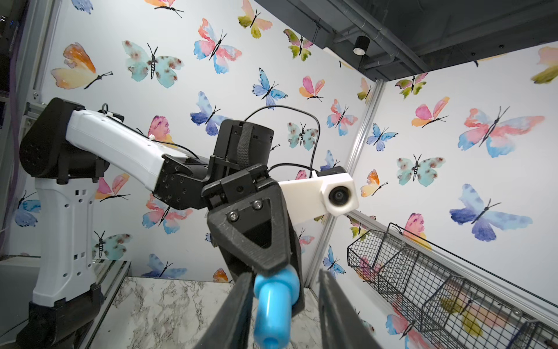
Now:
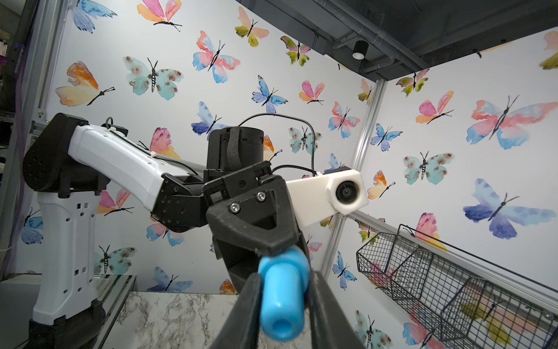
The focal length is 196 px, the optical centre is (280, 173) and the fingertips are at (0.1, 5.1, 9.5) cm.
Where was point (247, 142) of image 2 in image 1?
[257, 139]
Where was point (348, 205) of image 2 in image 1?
[339, 208]
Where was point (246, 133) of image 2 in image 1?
[257, 131]
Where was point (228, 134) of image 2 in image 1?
[240, 129]
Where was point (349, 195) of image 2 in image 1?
[341, 199]
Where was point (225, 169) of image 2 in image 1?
[230, 160]
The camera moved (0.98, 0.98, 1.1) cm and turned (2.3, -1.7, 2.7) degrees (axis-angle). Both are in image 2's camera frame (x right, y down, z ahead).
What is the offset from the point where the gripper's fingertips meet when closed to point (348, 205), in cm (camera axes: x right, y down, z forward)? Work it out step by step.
Match in image 1: (339, 208)
Lens distortion: small
With the camera's turn undone = (339, 208) rotated by (-2.3, 1.7, -2.7) degrees = (348, 214)
Shift in y = 214 - 205 = 9 px, too small to triangulate
Depth by eye ≈ 16.8 cm
Right of the camera = (x - centre x) * depth / focal length = (348 - 280) * 16.8 / 196 = 5.8 cm
Down from the camera = (y - centre y) * depth / focal length = (205 - 173) * 16.8 / 196 = 2.7 cm
From the fingertips = (right, down, depth) - fingertips = (5.8, 2.7, 16.8) - (0.1, 5.1, 9.5) = (5.7, -2.4, 7.3) cm
Between the fingers? no
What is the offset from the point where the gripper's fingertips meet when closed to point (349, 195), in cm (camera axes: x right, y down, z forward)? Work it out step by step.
Match in image 1: (341, 199)
Lens distortion: small
With the camera's turn undone = (341, 199) rotated by (-2.3, 1.7, -2.7) degrees = (349, 204)
Shift in y = 204 - 195 = 9 px, too small to triangulate
Depth by eye ≈ 16.8 cm
Right of the camera = (x - centre x) * depth / focal length = (349 - 280) * 16.8 / 196 = 5.9 cm
Down from the camera = (y - centre y) * depth / focal length = (195 - 173) * 16.8 / 196 = 1.9 cm
From the fingertips = (right, down, depth) - fingertips = (5.9, 1.9, 16.8) - (0.1, 5.1, 9.5) = (5.8, -3.2, 7.3) cm
Between the fingers? no
